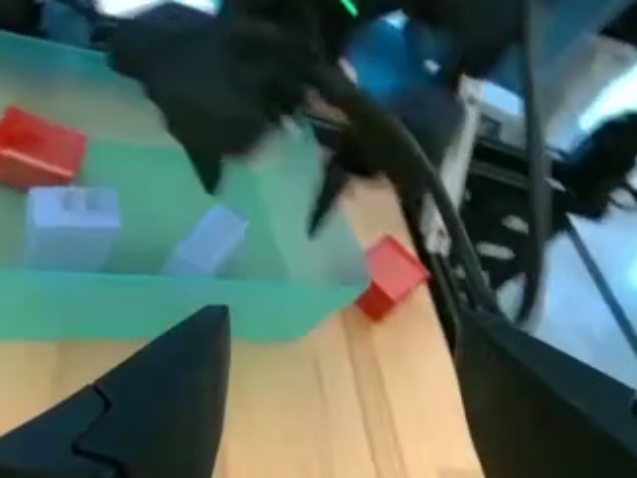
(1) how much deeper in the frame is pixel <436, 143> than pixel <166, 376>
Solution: approx. 24.4cm
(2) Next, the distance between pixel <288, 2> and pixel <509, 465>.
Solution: approx. 23.0cm
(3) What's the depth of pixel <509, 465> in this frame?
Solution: approx. 8.7cm
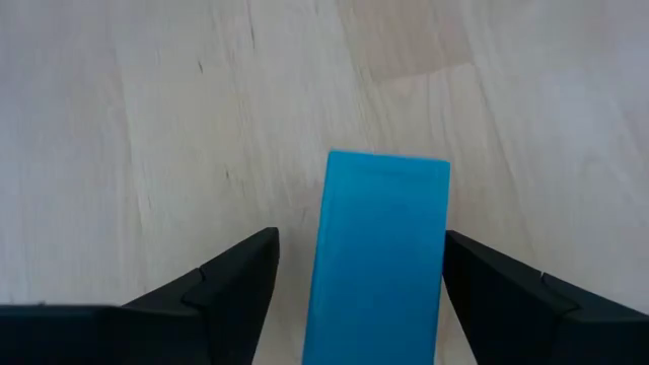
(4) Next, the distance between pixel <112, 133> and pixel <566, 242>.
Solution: approx. 17.9cm
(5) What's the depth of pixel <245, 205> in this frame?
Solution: approx. 12.6cm
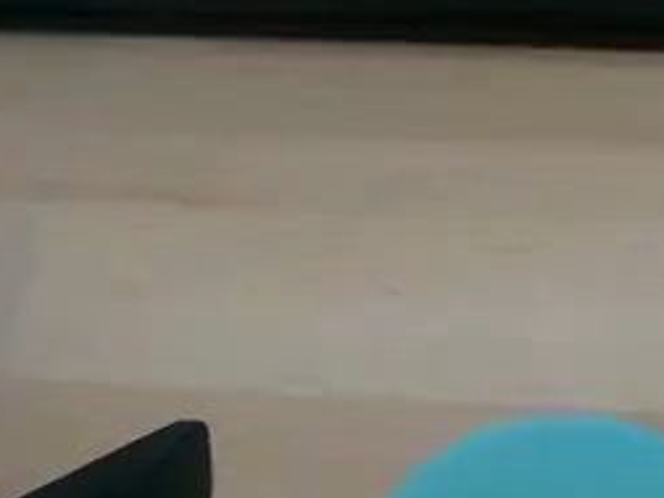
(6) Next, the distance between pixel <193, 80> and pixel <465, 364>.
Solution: approx. 10.6cm
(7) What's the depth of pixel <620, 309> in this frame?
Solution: approx. 18.8cm
